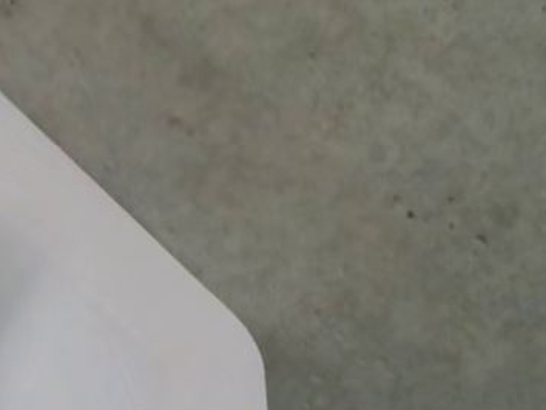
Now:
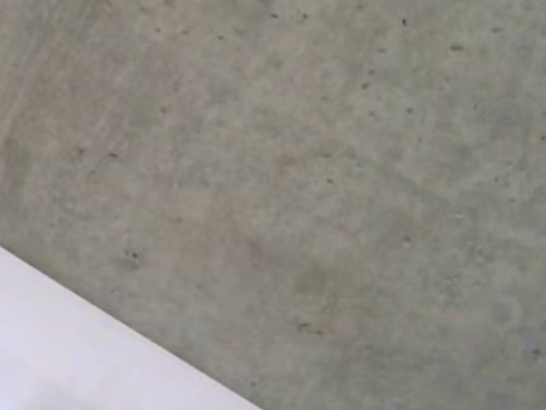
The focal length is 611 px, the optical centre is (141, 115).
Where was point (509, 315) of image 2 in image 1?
[385, 156]
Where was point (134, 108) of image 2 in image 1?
out of view
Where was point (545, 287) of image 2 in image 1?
[429, 137]
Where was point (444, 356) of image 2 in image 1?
[308, 183]
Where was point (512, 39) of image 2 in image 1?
out of view
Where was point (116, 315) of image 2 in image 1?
out of view
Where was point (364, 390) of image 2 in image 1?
[218, 199]
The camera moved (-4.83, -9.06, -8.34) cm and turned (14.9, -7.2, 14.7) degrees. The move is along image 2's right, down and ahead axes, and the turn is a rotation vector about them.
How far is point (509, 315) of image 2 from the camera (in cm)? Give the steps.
Match in image 1: (385, 156)
Lens distortion: too large to triangulate
Depth by eye ≈ 62.2 cm
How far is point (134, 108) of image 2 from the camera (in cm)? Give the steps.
Match in image 1: out of view, so can't triangulate
Depth by eye ≈ 69.5 cm
